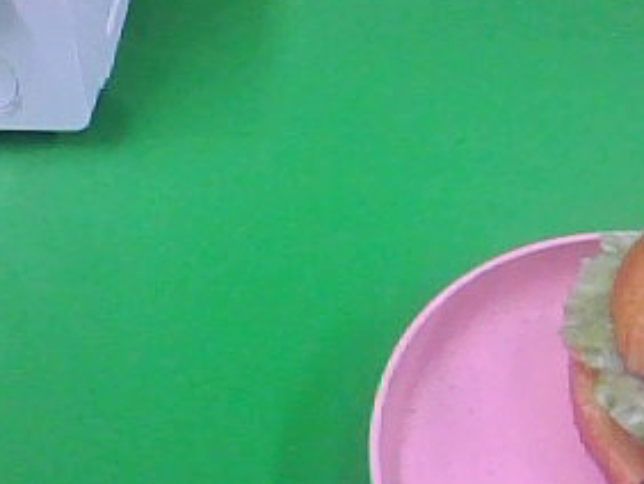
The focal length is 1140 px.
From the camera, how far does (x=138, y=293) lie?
18.25 inches

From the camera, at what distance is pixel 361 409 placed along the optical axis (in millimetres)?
420

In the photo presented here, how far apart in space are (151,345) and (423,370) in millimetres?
109

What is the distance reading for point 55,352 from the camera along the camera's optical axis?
44.5cm

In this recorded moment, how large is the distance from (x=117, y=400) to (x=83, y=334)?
0.037 meters

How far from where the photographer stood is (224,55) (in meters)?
0.570

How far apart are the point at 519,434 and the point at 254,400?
0.320 feet

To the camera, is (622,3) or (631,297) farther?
(622,3)

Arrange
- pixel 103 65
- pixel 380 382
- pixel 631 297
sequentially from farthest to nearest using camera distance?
pixel 103 65 > pixel 380 382 > pixel 631 297

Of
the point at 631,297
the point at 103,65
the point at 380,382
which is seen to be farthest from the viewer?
the point at 103,65

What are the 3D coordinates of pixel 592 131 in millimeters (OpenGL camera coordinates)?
(122, 50, -520)

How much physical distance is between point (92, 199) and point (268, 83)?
0.353ft

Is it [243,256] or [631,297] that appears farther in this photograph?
[243,256]

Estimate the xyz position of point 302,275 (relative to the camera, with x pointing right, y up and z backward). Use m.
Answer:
(-0.008, -0.014, -0.467)

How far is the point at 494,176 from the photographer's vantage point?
1.647ft

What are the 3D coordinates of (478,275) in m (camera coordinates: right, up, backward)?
(0.058, -0.012, -0.423)

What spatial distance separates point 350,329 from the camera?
1.464 feet

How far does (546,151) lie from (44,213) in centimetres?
22.4

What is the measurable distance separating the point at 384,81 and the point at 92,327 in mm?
192

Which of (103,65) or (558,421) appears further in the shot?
(103,65)

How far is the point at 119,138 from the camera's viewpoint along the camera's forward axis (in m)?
0.530

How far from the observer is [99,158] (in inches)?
20.49

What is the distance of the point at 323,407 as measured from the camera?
42.2 centimetres
